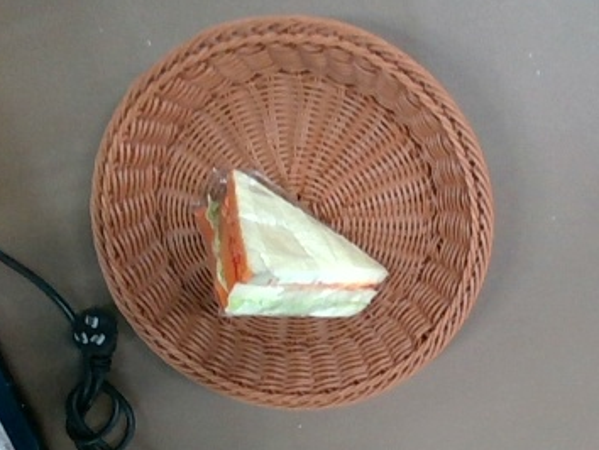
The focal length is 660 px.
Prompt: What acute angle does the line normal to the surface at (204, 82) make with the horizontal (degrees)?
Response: 30

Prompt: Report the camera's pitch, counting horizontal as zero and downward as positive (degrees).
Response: 75

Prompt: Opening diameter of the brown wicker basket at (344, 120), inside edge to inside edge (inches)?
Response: 10.8

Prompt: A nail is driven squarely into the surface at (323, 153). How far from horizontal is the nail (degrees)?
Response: 86

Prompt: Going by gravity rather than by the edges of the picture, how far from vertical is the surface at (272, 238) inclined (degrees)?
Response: 13

